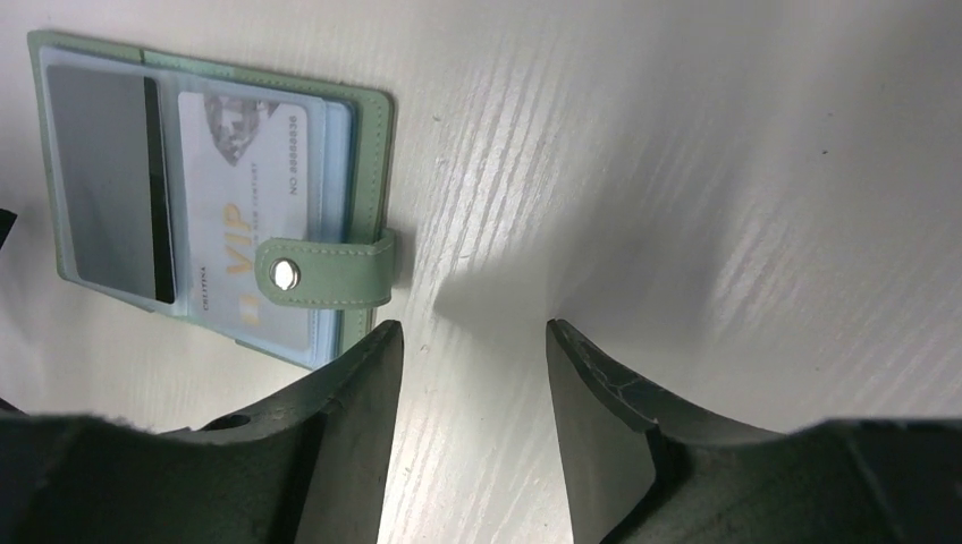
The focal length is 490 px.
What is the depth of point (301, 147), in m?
0.154
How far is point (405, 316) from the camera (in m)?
0.169
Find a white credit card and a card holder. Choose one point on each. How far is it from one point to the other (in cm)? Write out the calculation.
White credit card: pixel (242, 133), depth ≈ 16.1 cm
Card holder: pixel (214, 159), depth ≈ 16.8 cm
Gap across the image ≈ 1.5 cm
Depth gap = 16.8 - 16.1 = 0.7 cm
Straight-line distance = √(gap across the image² + depth gap²) = √(1.5² + 0.7²) = 1.7 cm
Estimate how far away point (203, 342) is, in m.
0.207
